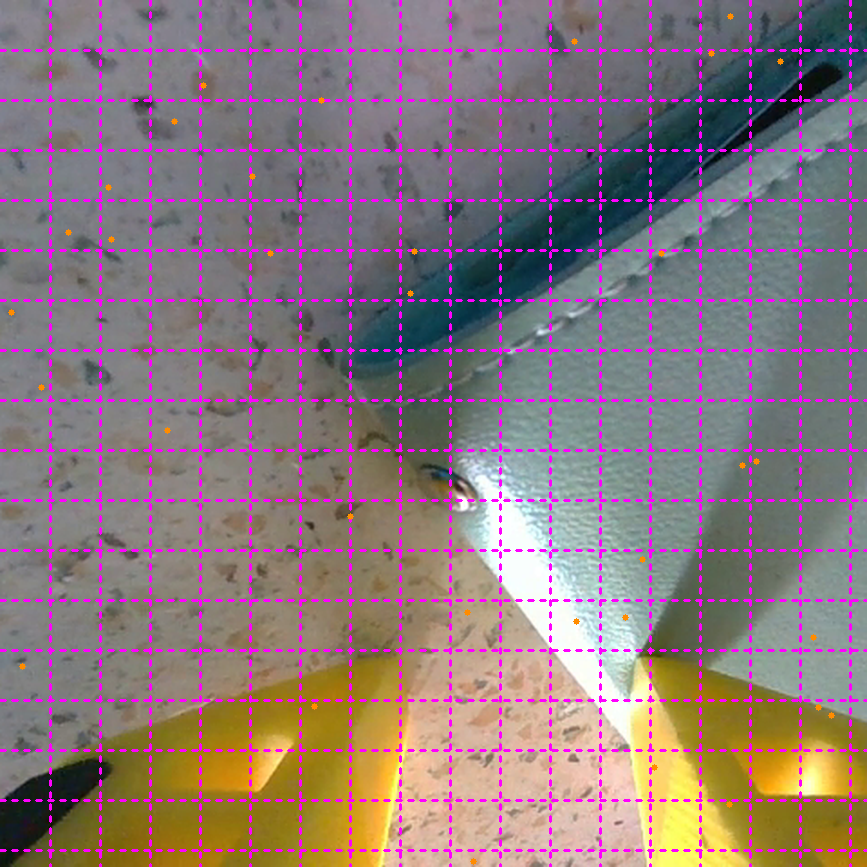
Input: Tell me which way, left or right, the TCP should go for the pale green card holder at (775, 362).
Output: right
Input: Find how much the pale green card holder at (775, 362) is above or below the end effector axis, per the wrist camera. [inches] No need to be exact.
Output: 2 inches up
